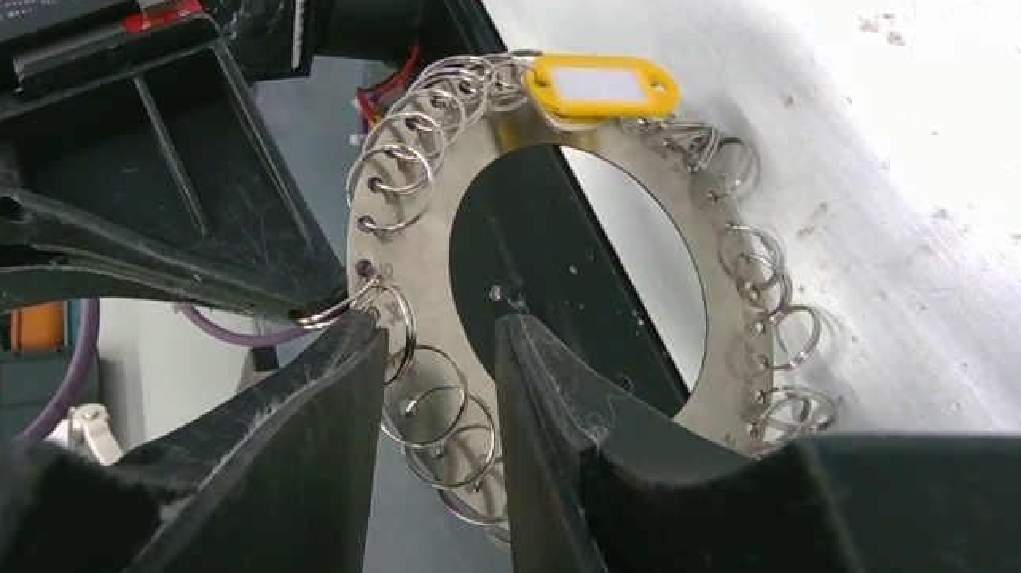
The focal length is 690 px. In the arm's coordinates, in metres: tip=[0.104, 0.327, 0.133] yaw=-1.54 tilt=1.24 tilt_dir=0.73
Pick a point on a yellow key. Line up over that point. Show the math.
Yellow key: at (582, 86)
Where the gripper would land: (812, 283)
Gap right in the picture: about -0.029 m
Gap up in the picture: about 0.059 m
Picture right, in the arm's axes = (cos(yaw), sin(yaw)) = (cos(-1.54), sin(-1.54)) = (0.031, -1.000)
Picture up, in the arm's axes = (-sin(yaw), cos(yaw)) = (1.000, 0.031)
Move = gap right * picture right + gap up * picture up = -0.029 * (0.031, -1.000) + 0.059 * (1.000, 0.031) = (0.058, 0.031) m
Target = tip + move = (0.104, 0.327) + (0.058, 0.031) = (0.162, 0.358) m
Length of the move = sqrt(0.058^2 + 0.031^2) = 0.066 m
Already lined up (within 0.02 m)? 0.066 >= 0.02, so no
